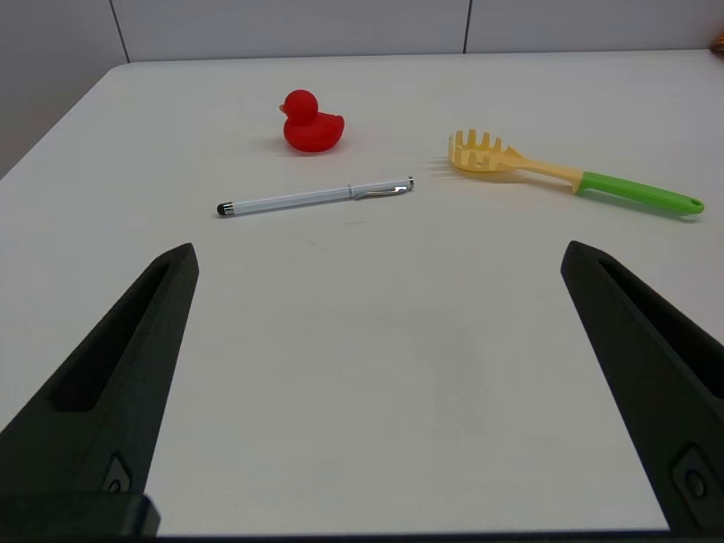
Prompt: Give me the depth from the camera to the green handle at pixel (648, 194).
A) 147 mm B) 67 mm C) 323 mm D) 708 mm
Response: C) 323 mm

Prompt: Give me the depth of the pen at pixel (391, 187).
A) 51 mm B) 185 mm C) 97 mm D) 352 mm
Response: D) 352 mm

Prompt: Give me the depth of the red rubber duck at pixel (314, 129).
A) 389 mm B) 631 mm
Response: A) 389 mm

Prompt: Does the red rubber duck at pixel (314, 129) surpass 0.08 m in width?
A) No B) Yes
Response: A) No

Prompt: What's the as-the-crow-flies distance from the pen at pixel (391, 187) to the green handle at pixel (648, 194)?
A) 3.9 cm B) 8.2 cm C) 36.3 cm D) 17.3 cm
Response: D) 17.3 cm

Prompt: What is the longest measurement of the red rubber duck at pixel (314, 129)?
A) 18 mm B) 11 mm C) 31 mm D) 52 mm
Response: D) 52 mm

